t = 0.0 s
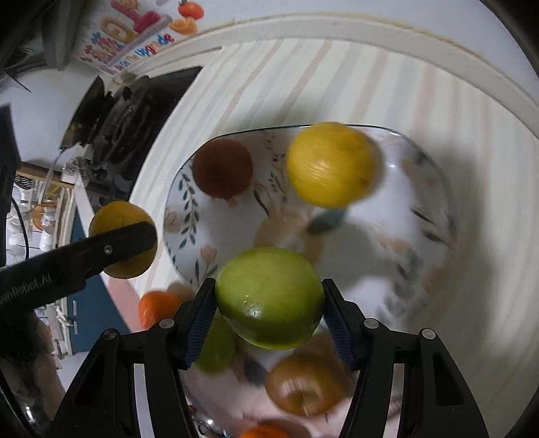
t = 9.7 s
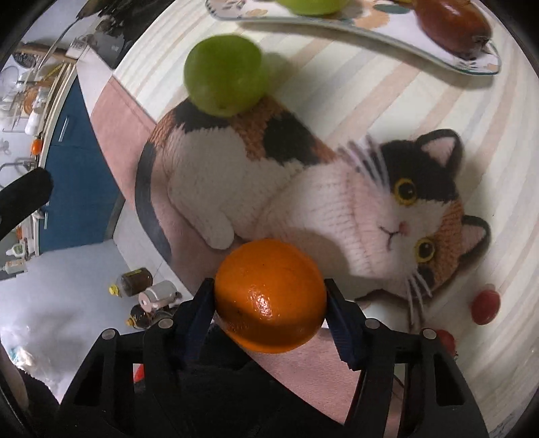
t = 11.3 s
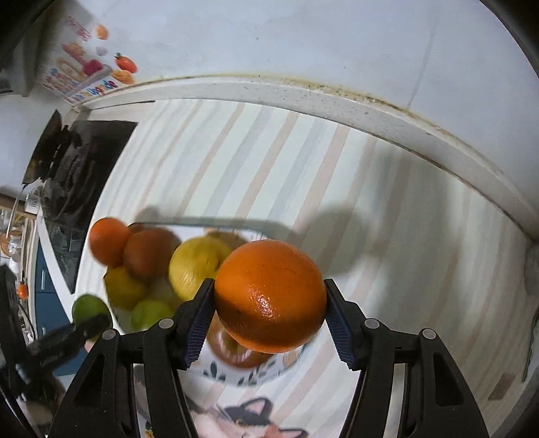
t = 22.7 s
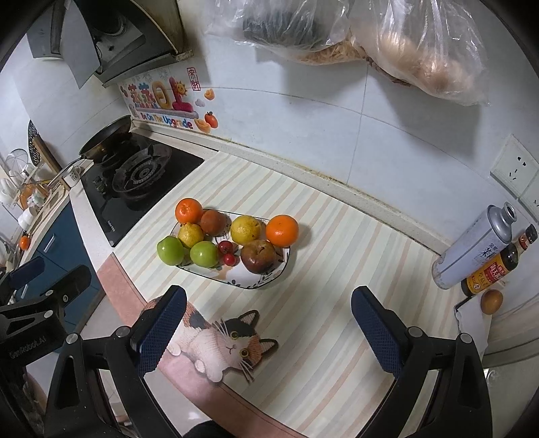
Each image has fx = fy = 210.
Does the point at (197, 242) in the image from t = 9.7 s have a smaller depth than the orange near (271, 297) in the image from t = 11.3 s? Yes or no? no
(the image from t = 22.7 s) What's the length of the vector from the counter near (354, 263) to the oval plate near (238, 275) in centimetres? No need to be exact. 24
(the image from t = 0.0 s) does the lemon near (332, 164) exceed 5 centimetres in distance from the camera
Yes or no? yes
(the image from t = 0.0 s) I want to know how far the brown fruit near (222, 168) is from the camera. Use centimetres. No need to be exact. 16
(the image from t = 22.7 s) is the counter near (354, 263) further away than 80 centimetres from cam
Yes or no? no
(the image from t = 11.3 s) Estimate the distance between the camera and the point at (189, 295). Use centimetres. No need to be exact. 16
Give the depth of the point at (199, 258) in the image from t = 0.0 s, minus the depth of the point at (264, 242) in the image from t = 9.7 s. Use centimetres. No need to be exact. 10
